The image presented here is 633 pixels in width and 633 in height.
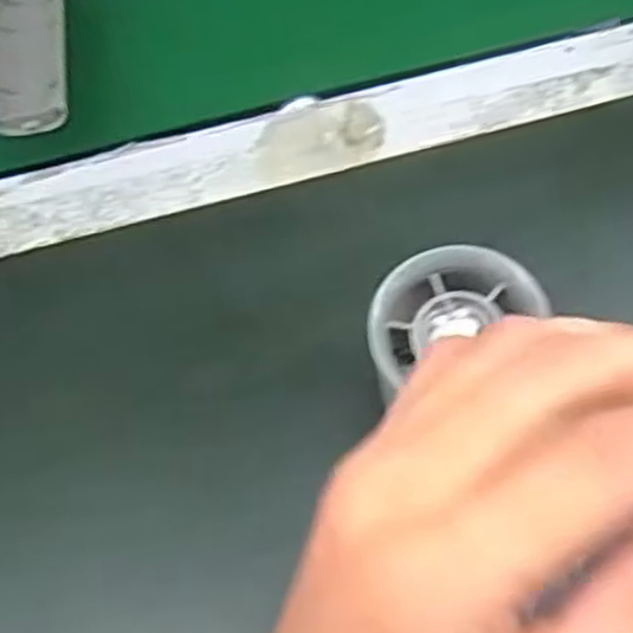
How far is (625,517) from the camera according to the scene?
15.1 centimetres

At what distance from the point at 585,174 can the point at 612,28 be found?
8.0cm

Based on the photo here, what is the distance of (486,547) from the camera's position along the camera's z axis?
5.91 inches

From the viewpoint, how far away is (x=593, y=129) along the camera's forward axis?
1.191 ft

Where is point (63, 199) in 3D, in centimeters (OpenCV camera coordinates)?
(-10.7, -5.0, 38.1)

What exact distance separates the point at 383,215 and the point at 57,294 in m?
0.137

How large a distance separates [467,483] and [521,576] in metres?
0.019

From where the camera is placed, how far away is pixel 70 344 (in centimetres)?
35.5

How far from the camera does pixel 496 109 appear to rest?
37.4cm

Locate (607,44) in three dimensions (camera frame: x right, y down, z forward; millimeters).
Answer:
(131, -122, 382)

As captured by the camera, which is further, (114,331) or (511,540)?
(114,331)

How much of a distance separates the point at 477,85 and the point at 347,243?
0.096 meters

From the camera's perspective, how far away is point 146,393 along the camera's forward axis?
13.72 inches

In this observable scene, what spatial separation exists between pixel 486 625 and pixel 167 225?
25.5cm

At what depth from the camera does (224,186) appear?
373 mm

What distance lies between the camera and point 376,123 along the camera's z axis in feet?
1.240

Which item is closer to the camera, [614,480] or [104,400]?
[614,480]

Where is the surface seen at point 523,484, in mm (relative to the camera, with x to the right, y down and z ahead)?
(38, 31, 155)

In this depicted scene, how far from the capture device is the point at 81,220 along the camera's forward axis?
37.6 cm

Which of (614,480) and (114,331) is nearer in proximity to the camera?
(614,480)

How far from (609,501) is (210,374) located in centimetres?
22.0
